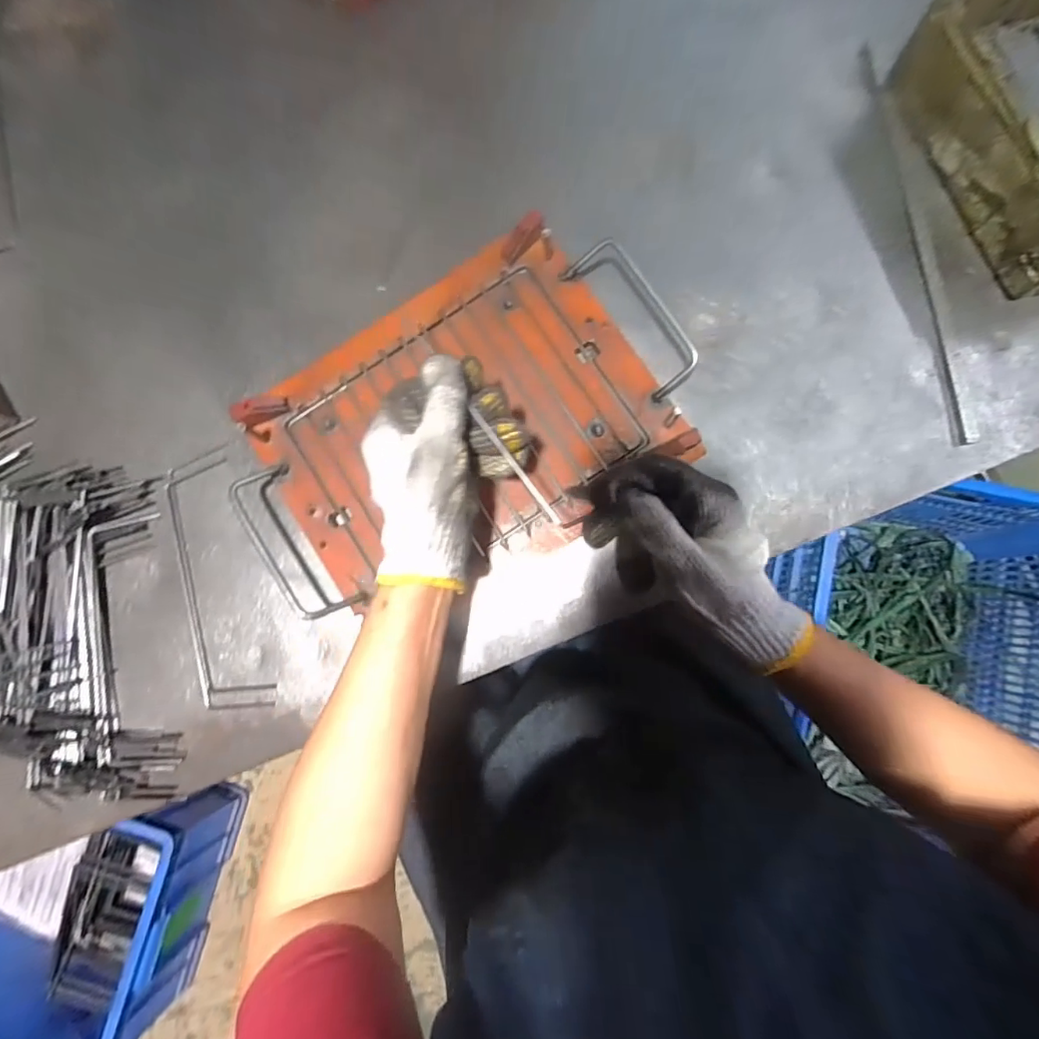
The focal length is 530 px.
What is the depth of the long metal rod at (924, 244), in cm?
43.6
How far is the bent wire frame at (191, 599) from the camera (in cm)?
45.2
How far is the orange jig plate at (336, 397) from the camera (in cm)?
43.2
